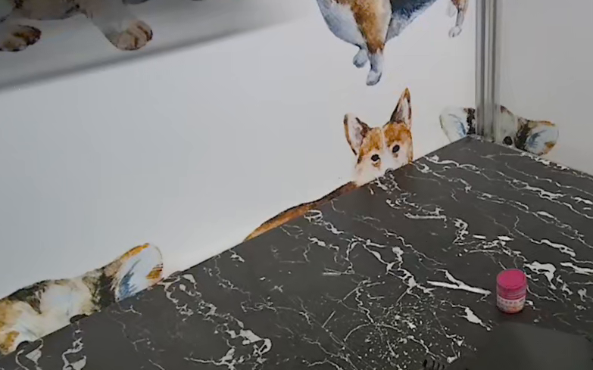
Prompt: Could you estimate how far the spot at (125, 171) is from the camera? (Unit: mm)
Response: About 707 mm from the camera.

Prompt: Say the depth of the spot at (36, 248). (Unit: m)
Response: Somewhere near 0.680 m.

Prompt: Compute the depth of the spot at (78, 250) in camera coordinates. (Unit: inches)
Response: Approximately 27.6 in.

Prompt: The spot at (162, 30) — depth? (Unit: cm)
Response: Roughly 69.7 cm.

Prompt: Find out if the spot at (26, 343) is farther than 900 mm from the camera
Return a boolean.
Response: False

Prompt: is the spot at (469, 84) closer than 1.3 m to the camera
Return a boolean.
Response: True

